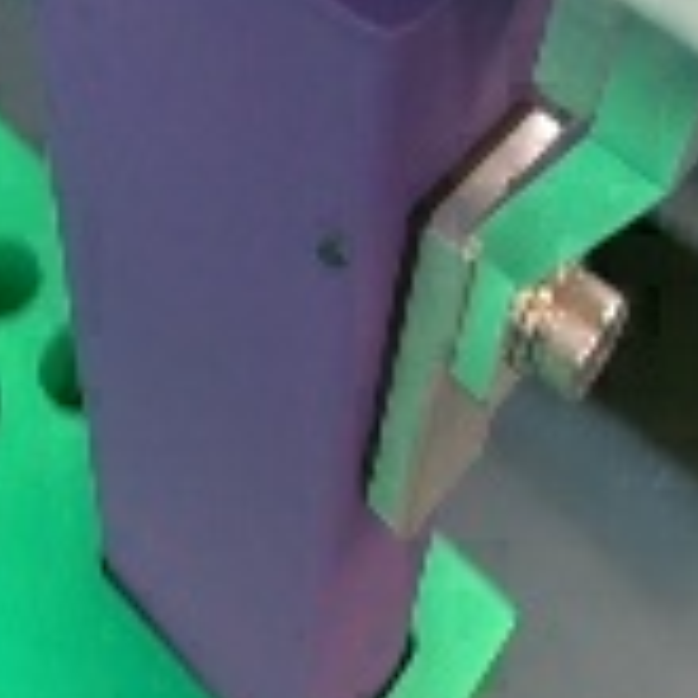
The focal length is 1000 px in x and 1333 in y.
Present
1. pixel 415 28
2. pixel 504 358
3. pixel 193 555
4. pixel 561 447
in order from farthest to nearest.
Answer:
pixel 561 447
pixel 193 555
pixel 504 358
pixel 415 28

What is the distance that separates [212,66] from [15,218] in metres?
0.16

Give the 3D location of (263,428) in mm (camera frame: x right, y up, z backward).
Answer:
(-12, -8, -137)

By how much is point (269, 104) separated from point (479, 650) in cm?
12.4

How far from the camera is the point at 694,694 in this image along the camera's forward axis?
0.27 metres

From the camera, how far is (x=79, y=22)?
0.12 m

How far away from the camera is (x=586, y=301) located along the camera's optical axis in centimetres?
10.9

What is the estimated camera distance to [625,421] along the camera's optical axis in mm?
306

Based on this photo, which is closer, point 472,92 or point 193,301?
point 472,92

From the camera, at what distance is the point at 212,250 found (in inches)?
4.97

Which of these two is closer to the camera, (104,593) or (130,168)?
(130,168)

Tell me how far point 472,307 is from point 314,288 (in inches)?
0.70

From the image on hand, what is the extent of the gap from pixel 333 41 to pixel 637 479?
8.78 inches

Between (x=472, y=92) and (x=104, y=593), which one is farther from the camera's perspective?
(x=104, y=593)

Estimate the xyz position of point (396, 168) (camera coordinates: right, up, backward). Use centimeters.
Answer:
(0.4, 1.3, -10.4)

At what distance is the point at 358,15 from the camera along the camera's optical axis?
9.5 centimetres

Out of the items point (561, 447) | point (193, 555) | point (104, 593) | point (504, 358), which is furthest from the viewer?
point (561, 447)

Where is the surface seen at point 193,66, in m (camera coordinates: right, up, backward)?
(-0.017, 0.023, -0.112)

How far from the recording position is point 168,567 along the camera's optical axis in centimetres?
18.1

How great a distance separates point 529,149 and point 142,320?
6.0 centimetres

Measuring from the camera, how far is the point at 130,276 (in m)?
0.14

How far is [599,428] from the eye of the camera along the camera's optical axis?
12.01 inches

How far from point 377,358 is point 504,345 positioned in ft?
0.05
